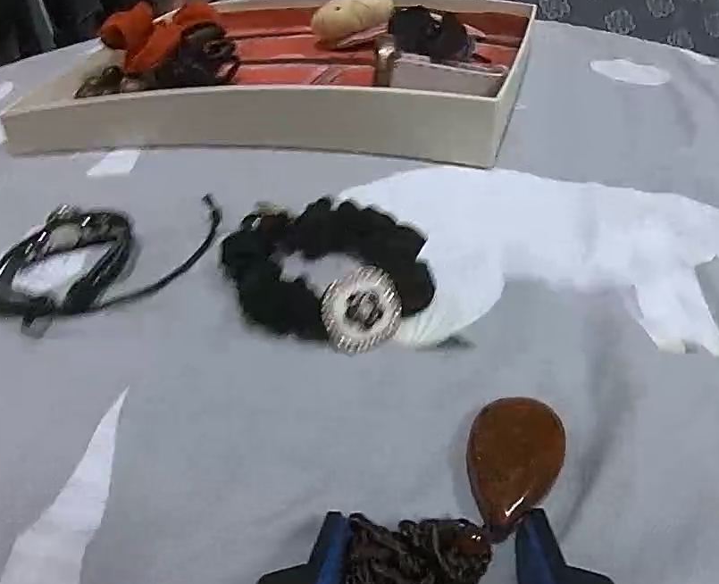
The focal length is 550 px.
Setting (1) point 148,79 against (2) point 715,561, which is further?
(1) point 148,79

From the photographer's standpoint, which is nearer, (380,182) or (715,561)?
(715,561)

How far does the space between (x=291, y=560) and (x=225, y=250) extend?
0.361 feet

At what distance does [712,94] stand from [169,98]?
352 mm

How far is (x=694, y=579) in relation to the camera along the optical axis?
0.095 metres

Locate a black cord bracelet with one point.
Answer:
(62, 263)

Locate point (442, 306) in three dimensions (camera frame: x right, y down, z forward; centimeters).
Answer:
(2.6, 0.4, 17.2)

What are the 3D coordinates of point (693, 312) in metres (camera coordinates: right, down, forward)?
(0.110, 0.003, 0.160)

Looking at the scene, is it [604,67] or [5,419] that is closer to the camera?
[5,419]

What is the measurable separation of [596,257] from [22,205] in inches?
11.30

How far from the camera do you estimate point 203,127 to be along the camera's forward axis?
27.3cm

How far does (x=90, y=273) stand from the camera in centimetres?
19.0

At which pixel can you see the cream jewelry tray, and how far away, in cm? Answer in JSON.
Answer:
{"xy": [268, 129], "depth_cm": 26.3}

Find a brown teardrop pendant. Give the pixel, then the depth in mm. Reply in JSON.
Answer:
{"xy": [515, 455], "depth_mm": 121}

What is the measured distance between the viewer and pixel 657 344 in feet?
0.496

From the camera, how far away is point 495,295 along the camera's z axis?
17.4 cm

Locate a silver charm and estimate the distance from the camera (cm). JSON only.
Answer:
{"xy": [362, 311], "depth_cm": 16.0}

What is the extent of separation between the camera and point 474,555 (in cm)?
10.3

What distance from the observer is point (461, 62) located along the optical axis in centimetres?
28.0

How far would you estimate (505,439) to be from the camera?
0.411ft

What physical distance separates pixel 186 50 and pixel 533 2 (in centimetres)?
123.6
